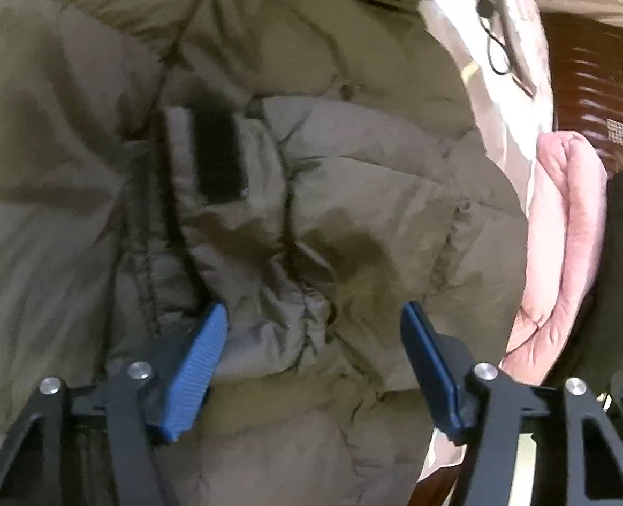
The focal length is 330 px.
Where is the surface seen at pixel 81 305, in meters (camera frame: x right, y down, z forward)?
(-0.104, 0.027, 0.122)

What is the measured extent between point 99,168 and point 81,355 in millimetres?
88

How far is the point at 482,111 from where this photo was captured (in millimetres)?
452

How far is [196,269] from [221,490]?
16.7cm

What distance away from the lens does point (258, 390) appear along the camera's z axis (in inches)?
8.10

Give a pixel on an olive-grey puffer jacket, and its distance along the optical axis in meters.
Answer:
(45, 160), 0.098 meters

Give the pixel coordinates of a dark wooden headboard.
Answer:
[597, 85]

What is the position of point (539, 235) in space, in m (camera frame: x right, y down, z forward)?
(0.661, -0.036, 0.787)

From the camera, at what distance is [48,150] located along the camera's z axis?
0.10 metres

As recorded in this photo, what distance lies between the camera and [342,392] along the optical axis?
27.1cm

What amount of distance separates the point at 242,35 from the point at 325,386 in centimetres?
25.8

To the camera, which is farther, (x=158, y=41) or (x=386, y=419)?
(x=386, y=419)

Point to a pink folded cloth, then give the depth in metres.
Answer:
(565, 230), 0.765 metres

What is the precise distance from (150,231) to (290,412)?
6.69 inches

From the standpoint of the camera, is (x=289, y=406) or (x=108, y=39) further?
(x=289, y=406)

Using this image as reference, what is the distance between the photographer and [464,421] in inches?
2.58

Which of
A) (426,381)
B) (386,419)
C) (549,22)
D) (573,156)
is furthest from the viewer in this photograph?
(549,22)

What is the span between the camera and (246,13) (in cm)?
14.8

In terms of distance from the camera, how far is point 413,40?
262 mm

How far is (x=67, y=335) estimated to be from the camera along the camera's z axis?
0.385ft
